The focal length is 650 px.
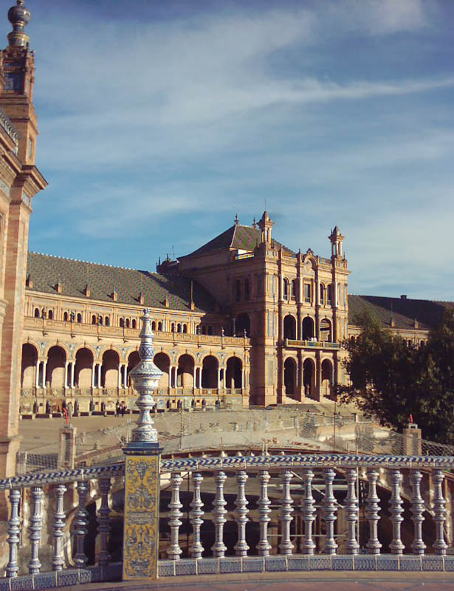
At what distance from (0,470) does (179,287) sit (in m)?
54.4

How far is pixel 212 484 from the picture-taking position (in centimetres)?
3162

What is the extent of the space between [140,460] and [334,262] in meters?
67.1

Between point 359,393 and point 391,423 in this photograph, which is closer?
point 391,423

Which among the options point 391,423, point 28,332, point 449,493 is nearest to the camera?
point 449,493

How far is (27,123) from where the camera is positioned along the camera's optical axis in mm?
16578

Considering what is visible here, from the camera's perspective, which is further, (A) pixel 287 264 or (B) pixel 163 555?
(A) pixel 287 264

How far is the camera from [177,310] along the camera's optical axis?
6353 centimetres

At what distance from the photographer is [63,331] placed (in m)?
47.8

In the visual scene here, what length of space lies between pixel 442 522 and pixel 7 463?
10530 millimetres

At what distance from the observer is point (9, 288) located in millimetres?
15500

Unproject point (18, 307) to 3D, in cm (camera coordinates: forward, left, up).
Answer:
(1584, 506, -30)

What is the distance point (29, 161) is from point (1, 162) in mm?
2237

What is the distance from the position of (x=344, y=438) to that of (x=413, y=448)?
19.5ft

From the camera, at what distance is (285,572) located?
7234mm

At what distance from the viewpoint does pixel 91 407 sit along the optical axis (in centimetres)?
4562

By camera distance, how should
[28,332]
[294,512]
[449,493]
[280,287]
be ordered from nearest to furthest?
[449,493], [294,512], [28,332], [280,287]

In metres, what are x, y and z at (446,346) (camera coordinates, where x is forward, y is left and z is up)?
(36.66, -12.34, -2.85)

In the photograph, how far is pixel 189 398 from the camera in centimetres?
5528

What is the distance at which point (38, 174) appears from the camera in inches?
631

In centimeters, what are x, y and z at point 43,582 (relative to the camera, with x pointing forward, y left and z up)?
(689, 194, -304)

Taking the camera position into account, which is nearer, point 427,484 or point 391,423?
point 427,484

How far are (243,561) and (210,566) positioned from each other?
37cm
